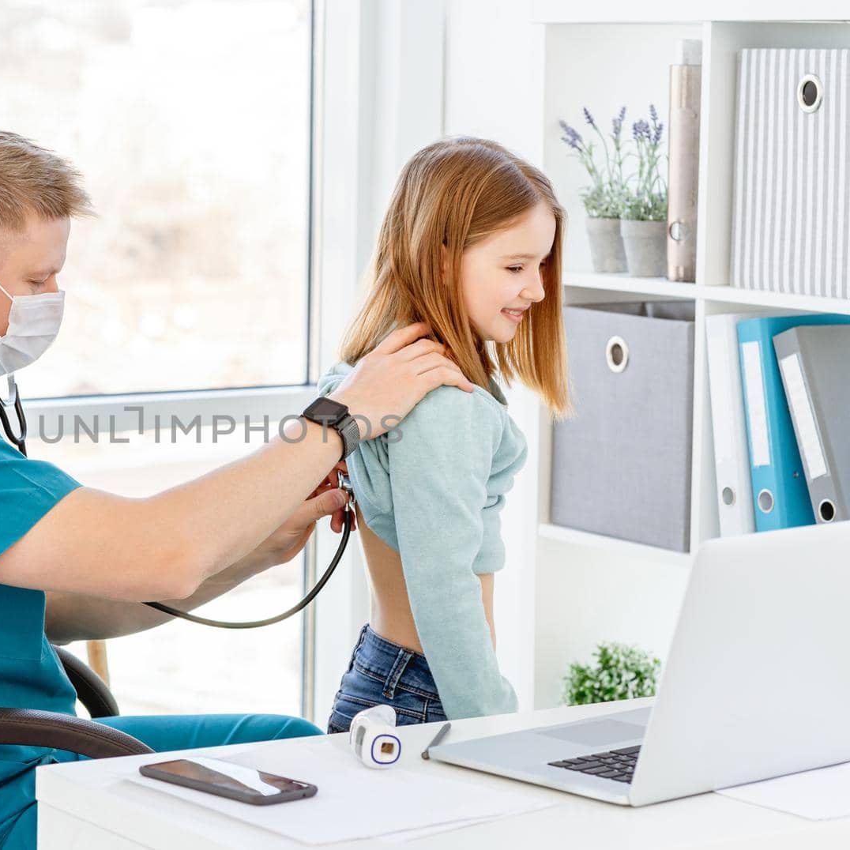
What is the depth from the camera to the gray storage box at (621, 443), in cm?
423.7
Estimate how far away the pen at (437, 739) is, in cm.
334.4
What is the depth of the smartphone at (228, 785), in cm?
318.8
